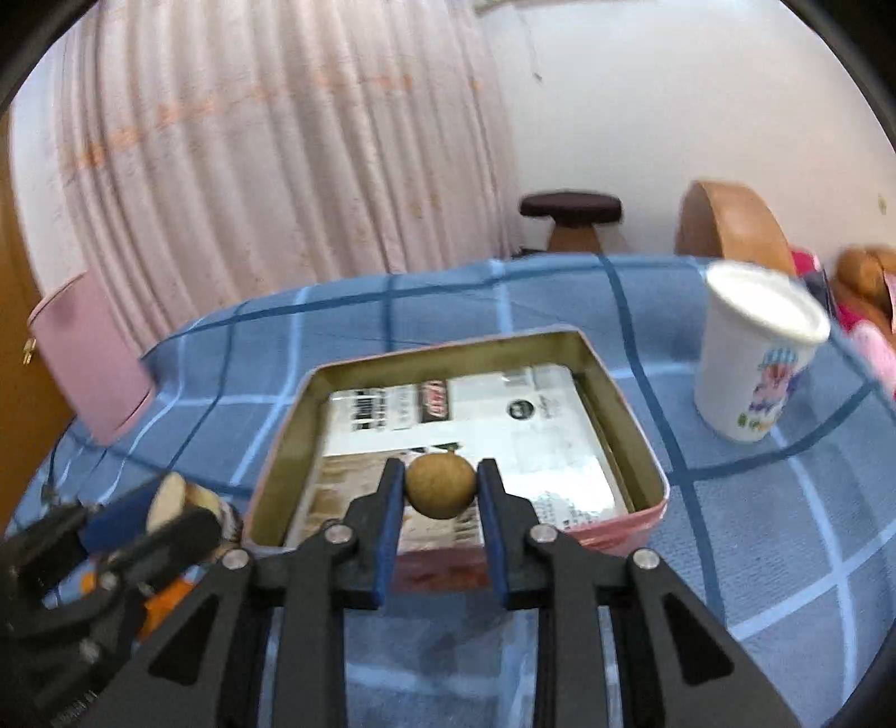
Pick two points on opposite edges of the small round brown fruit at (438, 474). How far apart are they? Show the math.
Actual span ≈ 2.6 cm
Opposite edges: (435, 447), (445, 520)
Span in the image = √((445 − 435)² + (520 − 447)²) = 74 px
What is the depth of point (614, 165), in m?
1.684
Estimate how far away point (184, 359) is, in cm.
36.9
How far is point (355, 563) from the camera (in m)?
0.071
